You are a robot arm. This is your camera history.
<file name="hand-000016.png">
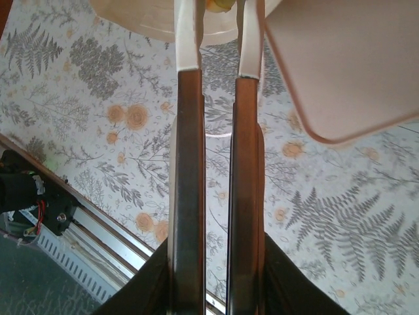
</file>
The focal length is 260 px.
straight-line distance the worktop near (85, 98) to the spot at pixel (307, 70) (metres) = 0.348
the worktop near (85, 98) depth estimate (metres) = 0.427
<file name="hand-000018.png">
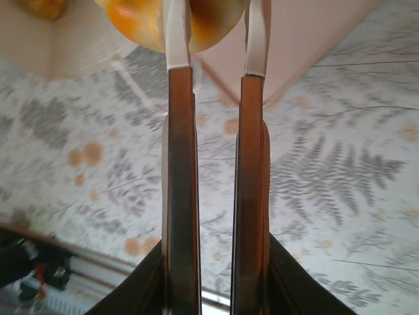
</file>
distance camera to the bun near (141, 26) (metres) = 0.118
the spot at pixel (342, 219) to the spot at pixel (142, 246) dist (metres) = 0.273
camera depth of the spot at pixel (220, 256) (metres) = 0.332
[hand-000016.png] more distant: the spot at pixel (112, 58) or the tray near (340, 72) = spot at pixel (112, 58)
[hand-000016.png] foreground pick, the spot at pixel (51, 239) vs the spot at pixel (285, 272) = spot at pixel (285, 272)
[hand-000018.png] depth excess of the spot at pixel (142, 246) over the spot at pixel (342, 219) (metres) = 0.102
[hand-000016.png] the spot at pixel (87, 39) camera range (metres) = 0.429
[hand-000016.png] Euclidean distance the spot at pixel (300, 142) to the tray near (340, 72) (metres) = 0.089
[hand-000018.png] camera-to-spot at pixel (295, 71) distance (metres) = 0.284
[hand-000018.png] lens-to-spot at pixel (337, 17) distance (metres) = 0.265
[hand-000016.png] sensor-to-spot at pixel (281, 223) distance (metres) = 0.312
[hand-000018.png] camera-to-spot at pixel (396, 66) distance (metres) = 0.250
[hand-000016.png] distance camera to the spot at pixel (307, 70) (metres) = 0.302
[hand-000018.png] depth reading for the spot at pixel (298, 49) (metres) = 0.281
